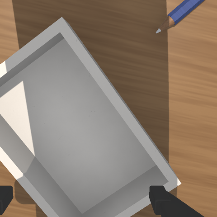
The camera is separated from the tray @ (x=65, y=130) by 19.2 cm.
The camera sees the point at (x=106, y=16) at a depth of 18.0 cm.
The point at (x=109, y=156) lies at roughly 19.6 cm from the camera.
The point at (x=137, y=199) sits 17.3 cm from the camera.
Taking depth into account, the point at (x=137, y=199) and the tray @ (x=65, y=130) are 7.0 cm apart.
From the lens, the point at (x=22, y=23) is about 17.9 cm away.
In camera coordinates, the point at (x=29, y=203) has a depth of 20.5 cm.
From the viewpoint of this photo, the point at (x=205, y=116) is 19.5 cm away.
